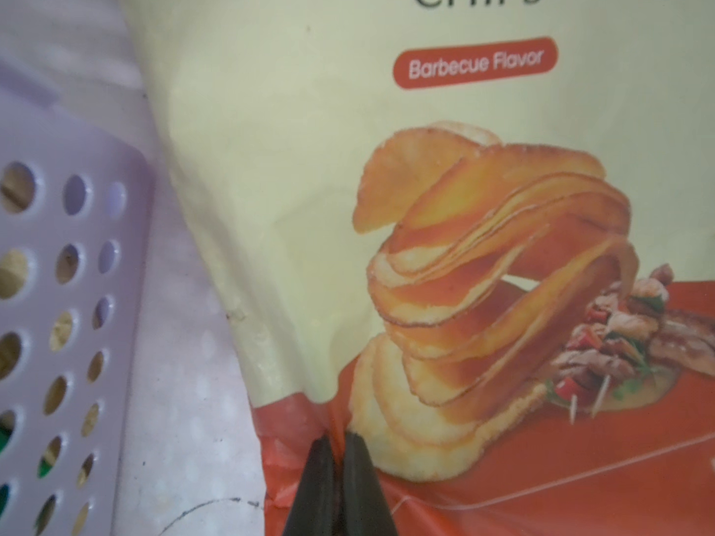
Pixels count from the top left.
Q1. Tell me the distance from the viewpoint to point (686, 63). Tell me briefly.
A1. Around 11.0cm.

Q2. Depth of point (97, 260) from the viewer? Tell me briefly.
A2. Looks like 8.4cm.

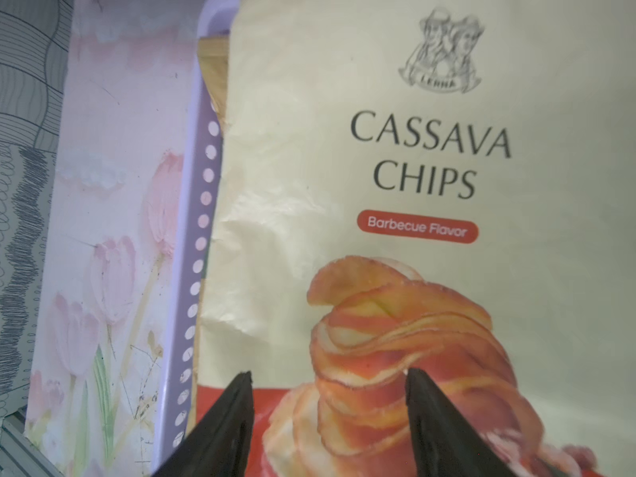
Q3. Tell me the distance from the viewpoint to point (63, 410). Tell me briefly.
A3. Around 37.4cm.

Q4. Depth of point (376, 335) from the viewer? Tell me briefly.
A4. Looks like 12.7cm.

